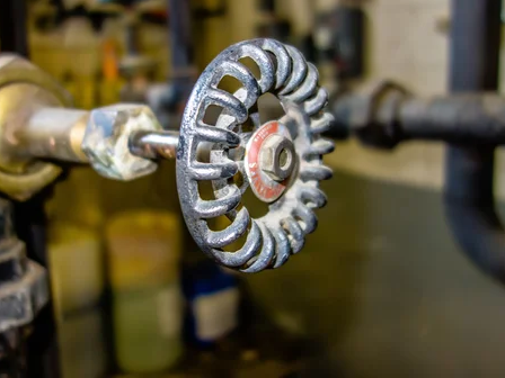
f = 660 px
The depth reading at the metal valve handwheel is 242 millimetres.
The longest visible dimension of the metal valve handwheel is 86 millimetres.
